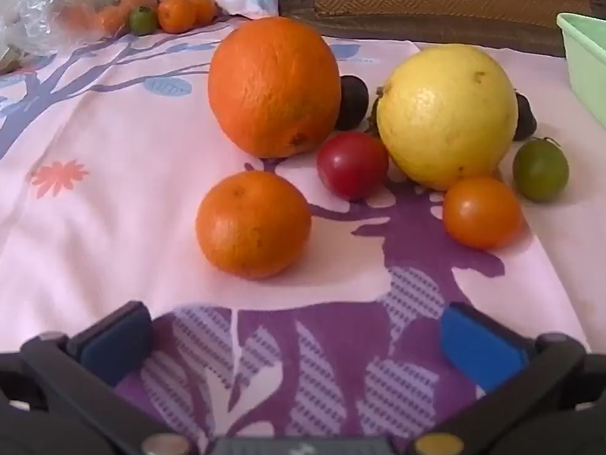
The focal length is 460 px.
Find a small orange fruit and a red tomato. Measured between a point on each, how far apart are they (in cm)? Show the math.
Small orange fruit: at (254, 220), depth: about 15.3 cm
Red tomato: at (351, 159), depth: about 19.0 cm
Gap across the image: about 4.3 cm
Depth gap = 19.0 - 15.3 = 3.7 cm
Straight-line distance = sqrt(gap across the image^2 + depth gap^2) = sqrt(4.3^2 + 3.7^2) = 5.7 cm
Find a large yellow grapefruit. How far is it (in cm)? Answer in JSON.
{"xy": [447, 106], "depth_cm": 16.9}
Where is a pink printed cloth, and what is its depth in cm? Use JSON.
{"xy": [31, 201], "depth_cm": 19.9}
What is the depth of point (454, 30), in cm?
39.1
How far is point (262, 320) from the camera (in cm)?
15.2
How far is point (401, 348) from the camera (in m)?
0.143
